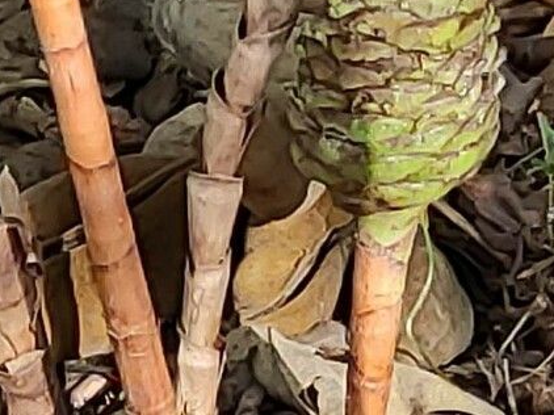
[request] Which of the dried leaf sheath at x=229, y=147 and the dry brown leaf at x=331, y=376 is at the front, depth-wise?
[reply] The dried leaf sheath.
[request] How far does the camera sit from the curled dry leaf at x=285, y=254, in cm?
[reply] 108.6 cm.
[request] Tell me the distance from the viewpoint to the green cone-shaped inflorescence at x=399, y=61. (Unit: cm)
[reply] 84.0 cm.
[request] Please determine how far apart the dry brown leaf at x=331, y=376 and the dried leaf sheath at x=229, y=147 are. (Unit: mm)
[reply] 212 mm.
